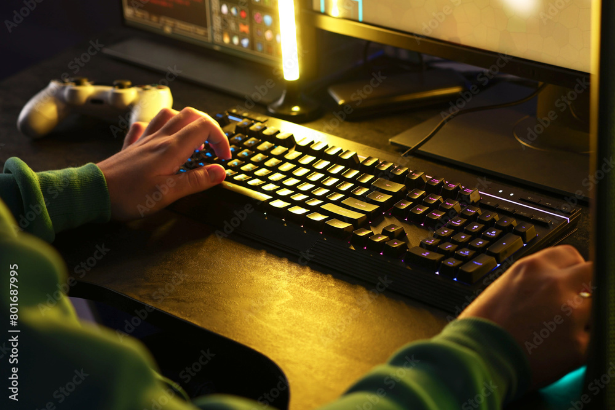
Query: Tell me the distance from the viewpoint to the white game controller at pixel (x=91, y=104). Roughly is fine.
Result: 107cm
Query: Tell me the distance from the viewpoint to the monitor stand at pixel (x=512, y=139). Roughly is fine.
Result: 97cm
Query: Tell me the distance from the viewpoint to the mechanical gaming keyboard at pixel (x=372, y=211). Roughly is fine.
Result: 83cm
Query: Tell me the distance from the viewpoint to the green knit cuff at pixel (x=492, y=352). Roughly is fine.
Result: 68cm
